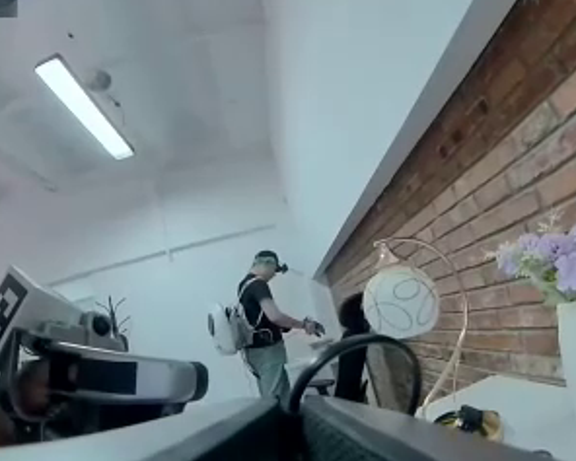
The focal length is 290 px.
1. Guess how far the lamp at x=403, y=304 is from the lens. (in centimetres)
43.8
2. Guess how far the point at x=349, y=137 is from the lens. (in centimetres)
106.3
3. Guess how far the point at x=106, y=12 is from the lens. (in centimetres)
161.0
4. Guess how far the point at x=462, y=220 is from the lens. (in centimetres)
74.6
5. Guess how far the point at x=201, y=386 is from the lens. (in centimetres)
16.1
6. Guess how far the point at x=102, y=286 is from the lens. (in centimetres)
305.2
